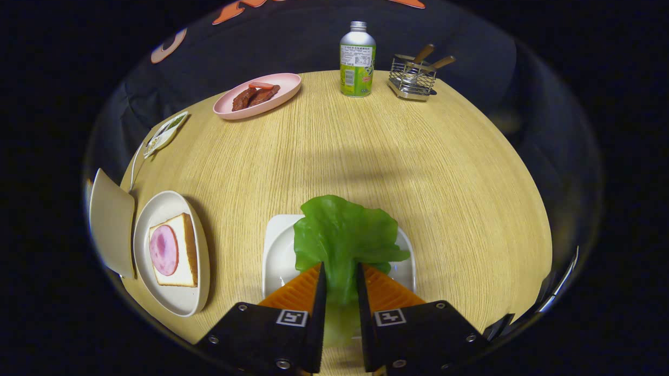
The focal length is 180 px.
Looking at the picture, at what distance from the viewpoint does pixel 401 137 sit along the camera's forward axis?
24.6 centimetres

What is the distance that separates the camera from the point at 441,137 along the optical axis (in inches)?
9.62

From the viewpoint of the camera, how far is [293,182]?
21.4 cm

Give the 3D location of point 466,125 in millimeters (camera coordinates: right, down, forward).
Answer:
(262, -150, 264)

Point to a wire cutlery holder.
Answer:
(412, 78)

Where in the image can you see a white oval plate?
(172, 301)

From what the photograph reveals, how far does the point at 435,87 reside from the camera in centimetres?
34.7

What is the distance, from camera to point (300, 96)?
32.8cm

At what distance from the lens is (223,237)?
17.7 centimetres

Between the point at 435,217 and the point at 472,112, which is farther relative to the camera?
the point at 472,112

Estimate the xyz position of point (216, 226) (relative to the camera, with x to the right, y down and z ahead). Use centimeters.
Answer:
(-15.1, 5.4, 18.5)

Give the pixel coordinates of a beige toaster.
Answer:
(111, 223)

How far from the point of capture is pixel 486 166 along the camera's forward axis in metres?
0.21

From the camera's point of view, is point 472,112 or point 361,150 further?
point 472,112

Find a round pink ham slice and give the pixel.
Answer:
(164, 249)

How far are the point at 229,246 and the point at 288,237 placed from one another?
3.10 inches

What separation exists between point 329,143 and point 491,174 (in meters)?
0.27

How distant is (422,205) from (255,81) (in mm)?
525

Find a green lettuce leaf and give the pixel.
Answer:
(343,236)

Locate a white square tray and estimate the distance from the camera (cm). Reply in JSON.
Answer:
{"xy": [275, 252], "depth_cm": 16.3}

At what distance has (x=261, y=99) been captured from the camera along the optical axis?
0.30m

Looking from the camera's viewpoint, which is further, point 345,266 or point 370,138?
point 370,138

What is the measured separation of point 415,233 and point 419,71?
0.32 metres
